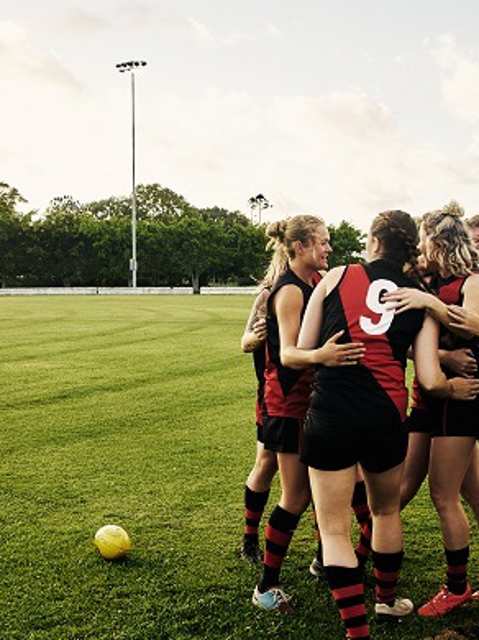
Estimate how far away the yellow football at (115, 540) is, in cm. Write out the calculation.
Endpoints: (93, 542), (132, 542)
Real size ≈ 27.3 cm
Apparent size = 132 - 93 = 39 px
Focal length ≈ 730 px
Depth = focal length × real size / apparent size = 730 × 27.3 / 39 = 511.0 cm
